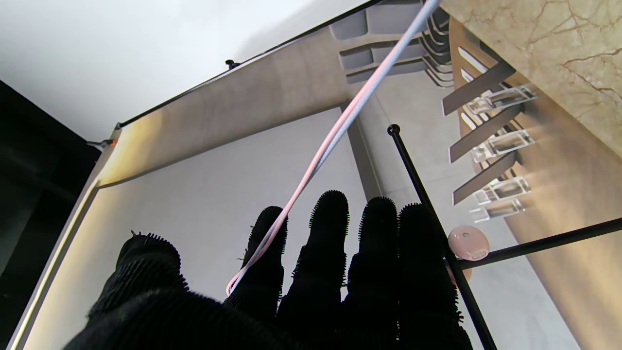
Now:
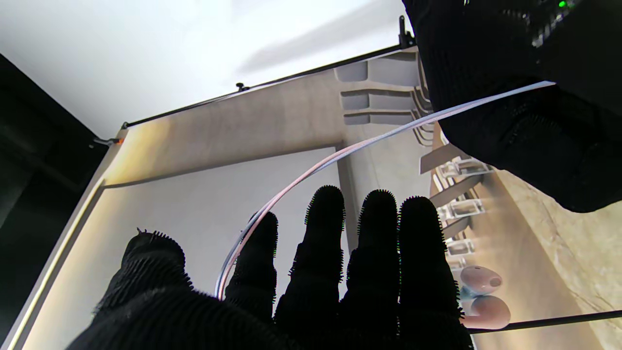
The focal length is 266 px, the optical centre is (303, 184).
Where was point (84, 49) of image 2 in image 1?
[76, 61]
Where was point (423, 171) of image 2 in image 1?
[447, 112]
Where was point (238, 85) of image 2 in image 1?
[228, 63]
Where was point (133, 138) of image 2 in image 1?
[126, 136]
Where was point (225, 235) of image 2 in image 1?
[225, 216]
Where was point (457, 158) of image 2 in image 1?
[488, 92]
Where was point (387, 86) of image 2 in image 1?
[390, 36]
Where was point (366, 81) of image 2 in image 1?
[367, 35]
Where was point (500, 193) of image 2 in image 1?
[550, 118]
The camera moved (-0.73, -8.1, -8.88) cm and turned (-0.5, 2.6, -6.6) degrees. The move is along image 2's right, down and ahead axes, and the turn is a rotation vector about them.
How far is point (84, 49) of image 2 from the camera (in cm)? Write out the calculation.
In image 1: (76, 61)
Lens distortion: small
Corrected for the turn = (76, 61) rotated by (0.5, -2.6, 6.6) degrees = (70, 26)
Parallax in y = 26 - 49 = -23 px
Pixels from centre = 26 - 184 = -158 px
Depth = (focal length * move down - pixels from centre * move ahead) / parallax = (266 * (-8.1) - (-158) * (-8.88)) / (-23) = (-2154.6 - 1403.04) / (-23) = -3557.64 / (-23) = 154.7 cm
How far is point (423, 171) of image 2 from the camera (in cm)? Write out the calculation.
In image 1: (447, 112)
Lens distortion: small
Corrected for the turn = (447, 112) rotated by (0.5, -2.6, 6.6) degrees = (439, 127)
Parallax in y = 127 - 171 = -44 px
Pixels from centre = 127 - 184 = -57 px
Depth = (focal length * move down - pixels from centre * move ahead) / parallax = (266 * (-8.1) - (-57) * (-8.88)) / (-44) = (-2154.6 - 506.16) / (-44) = -2660.76 / (-44) = 60.5 cm
